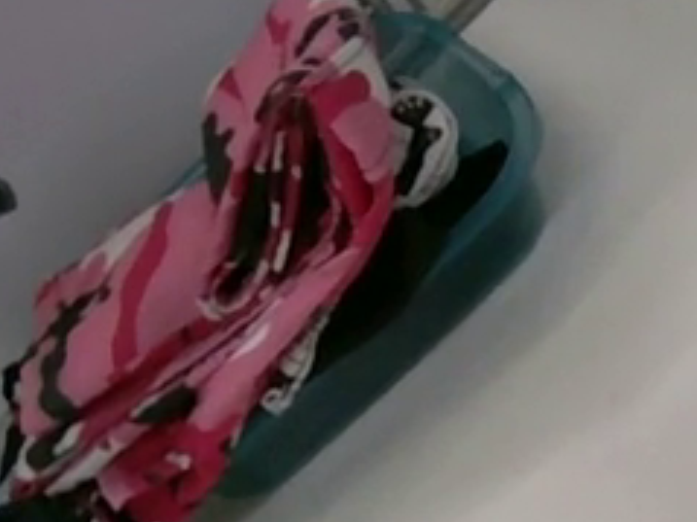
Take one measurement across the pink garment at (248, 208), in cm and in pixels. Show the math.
True size: about 33.0 cm
Endpoints: (57, 490), (372, 27)
Size in the image = sqrt((372 - 57)^2 + (490 - 27)^2) = 560 px
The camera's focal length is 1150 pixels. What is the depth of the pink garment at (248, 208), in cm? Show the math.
Distance = focal length * true size / size in the image = 1150 * 33.0 / 560 = 67.8 cm
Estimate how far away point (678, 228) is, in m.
0.722
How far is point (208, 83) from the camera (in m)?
0.880
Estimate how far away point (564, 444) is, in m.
0.689
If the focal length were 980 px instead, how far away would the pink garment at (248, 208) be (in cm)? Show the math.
Distance = focal length * true size / size in the image = 980 * 33.0 / 560 = 57.8 cm
